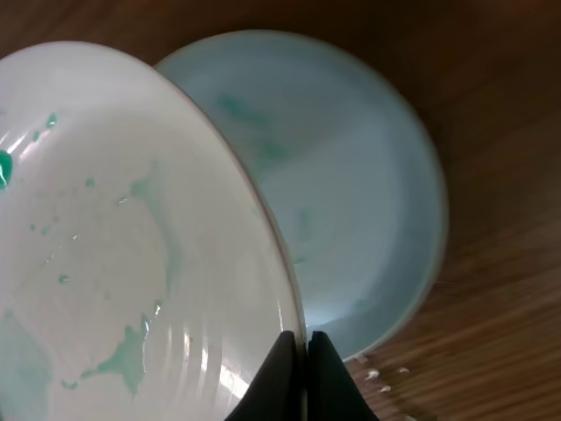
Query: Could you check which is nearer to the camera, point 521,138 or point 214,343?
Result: Point 214,343.
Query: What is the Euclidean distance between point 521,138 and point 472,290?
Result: 0.083 m.
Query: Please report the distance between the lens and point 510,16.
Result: 0.164 m.
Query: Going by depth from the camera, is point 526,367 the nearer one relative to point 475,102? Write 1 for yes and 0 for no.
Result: 0
